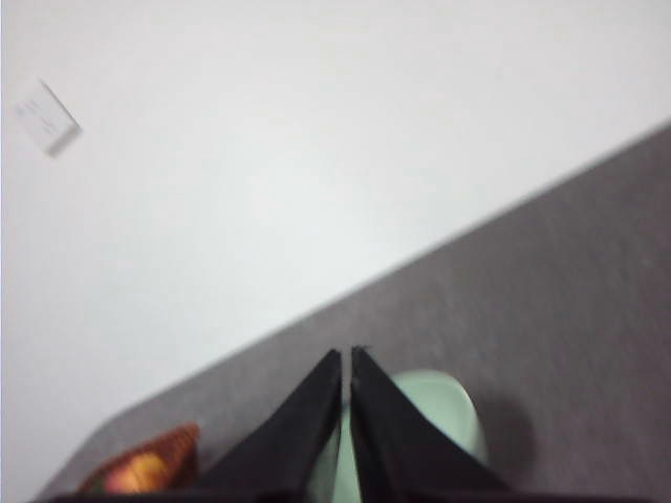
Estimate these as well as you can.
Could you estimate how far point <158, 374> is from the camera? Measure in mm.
964 mm.
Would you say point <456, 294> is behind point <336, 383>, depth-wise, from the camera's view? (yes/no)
Yes.
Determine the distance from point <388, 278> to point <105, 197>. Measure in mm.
508 mm.
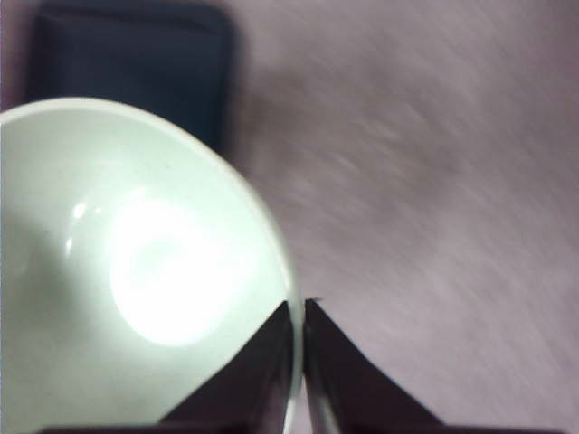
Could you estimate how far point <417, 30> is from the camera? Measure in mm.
222 mm.
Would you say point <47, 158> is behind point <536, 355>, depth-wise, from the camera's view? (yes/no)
No.
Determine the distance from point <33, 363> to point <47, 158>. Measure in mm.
73 mm.
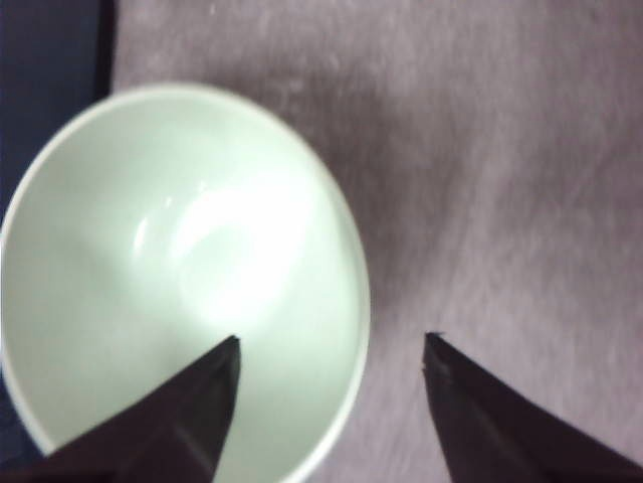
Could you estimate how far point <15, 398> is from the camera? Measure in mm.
160 mm.
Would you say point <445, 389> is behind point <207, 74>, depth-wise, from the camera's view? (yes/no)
No.
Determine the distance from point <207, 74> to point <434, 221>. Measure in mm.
117 mm.
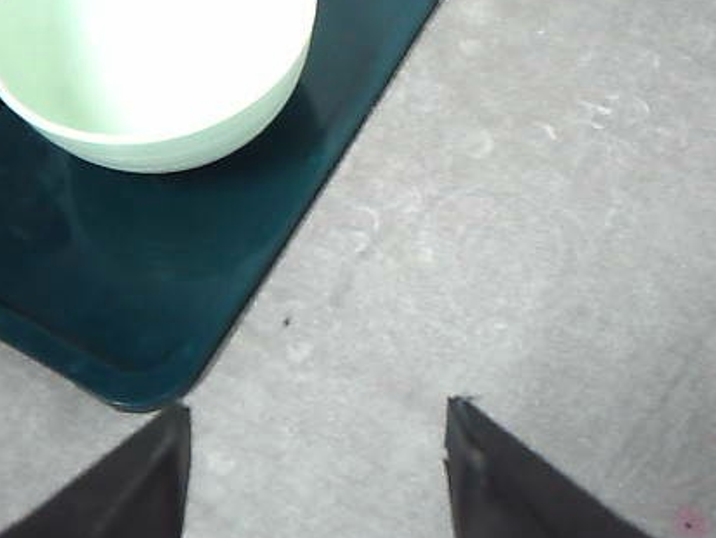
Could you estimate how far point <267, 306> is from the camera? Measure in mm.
313 mm.
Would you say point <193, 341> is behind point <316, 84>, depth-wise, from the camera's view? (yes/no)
No.
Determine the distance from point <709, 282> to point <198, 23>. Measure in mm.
245 mm.
